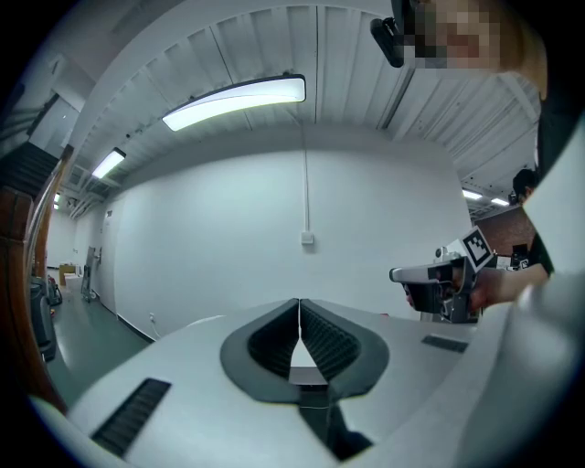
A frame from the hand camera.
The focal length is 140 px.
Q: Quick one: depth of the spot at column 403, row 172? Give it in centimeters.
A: Around 109.3 cm.
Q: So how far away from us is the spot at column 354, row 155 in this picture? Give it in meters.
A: That's 1.158 m.
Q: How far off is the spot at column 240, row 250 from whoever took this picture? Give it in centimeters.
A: The depth is 108.5 cm.
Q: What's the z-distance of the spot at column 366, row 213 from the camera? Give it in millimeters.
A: Maybe 1054 mm.
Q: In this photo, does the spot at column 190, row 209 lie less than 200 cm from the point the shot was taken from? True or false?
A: True
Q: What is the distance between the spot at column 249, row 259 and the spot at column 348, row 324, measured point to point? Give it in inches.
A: Looks like 42.6 in.
